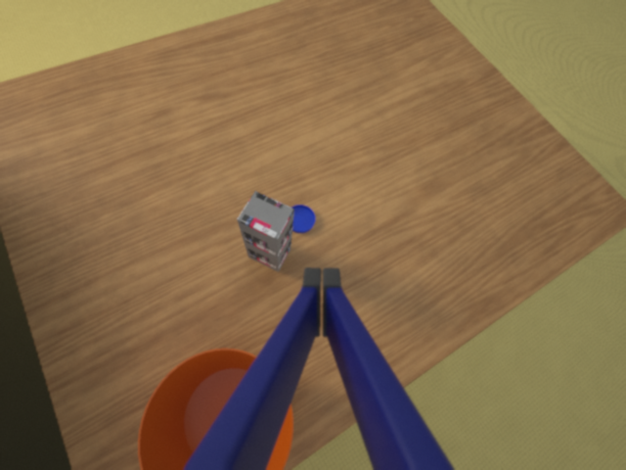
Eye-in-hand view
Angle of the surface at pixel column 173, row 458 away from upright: 15 degrees
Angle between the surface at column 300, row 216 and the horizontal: 0 degrees
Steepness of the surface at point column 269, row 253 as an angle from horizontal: 90 degrees
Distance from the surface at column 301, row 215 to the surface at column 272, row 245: 16 cm
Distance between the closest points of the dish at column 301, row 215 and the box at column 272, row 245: 3 cm
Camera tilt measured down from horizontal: 68 degrees
